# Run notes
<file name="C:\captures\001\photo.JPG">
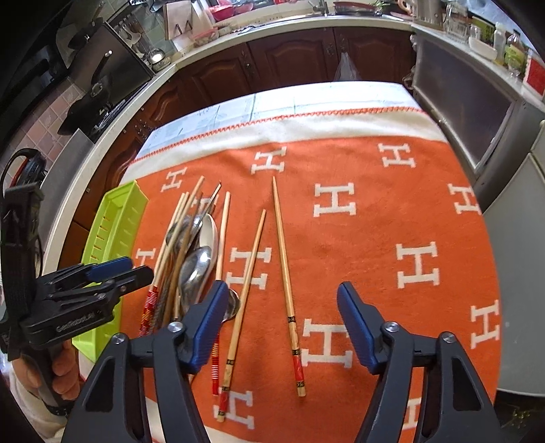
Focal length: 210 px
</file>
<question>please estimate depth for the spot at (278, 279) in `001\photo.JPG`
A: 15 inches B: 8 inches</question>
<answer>B</answer>
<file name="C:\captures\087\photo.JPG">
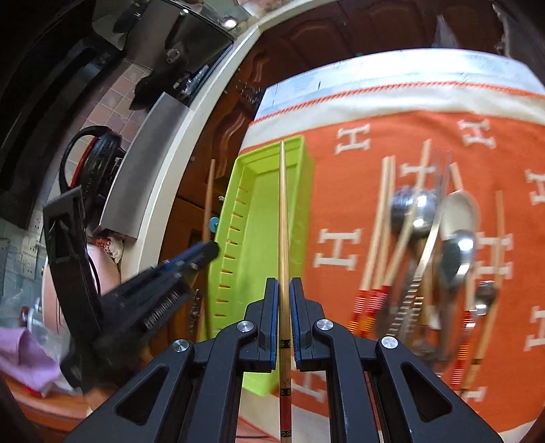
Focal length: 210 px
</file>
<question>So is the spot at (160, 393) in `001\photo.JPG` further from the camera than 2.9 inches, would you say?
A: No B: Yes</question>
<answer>A</answer>
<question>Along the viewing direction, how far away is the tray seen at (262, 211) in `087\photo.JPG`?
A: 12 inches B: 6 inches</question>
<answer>A</answer>
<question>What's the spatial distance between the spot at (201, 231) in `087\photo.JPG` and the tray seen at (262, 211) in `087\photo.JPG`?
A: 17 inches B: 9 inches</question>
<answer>B</answer>
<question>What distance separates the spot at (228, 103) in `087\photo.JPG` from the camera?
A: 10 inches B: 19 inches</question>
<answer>B</answer>
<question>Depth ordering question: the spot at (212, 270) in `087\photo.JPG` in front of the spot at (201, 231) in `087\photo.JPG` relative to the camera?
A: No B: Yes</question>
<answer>B</answer>
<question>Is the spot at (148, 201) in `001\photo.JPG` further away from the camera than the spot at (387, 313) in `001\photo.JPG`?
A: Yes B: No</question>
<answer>A</answer>
